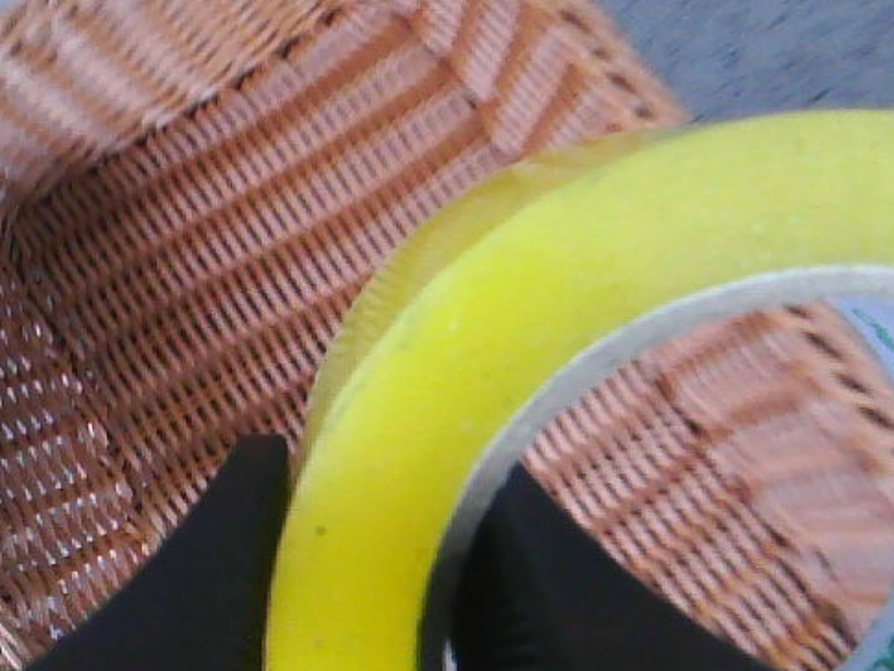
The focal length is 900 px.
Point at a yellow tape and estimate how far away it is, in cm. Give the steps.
Pixel: (568, 246)
Endpoints: (273, 600), (872, 113)
Size in the image = √((872 − 273)² + (600 − 113)²) = 772 px
Physical size ≈ 7.0 cm
Distance from the camera = focal length × physical size ÷ size in the image = 900 × 7.0 ÷ 772 = 8.2 cm
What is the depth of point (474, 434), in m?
0.082
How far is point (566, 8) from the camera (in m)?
0.272
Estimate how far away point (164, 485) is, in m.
0.314
